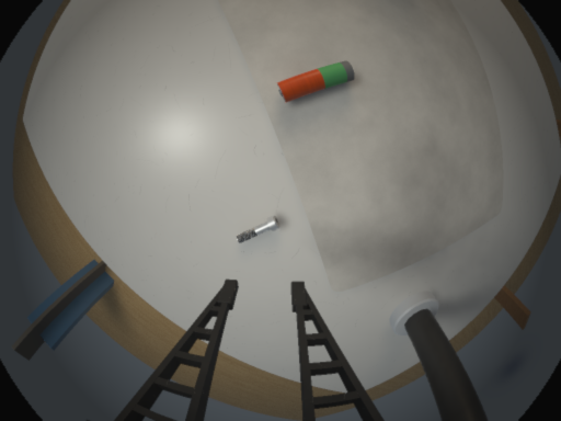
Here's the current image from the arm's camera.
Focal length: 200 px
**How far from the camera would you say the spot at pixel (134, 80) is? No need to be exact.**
That's 0.16 m.

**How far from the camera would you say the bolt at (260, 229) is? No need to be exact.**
That's 0.20 m.

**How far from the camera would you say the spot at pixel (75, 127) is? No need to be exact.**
That's 0.18 m.

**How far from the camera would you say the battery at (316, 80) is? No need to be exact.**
That's 0.14 m.

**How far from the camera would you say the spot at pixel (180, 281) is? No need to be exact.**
That's 0.25 m.

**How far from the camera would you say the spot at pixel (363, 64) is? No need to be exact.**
That's 0.15 m.

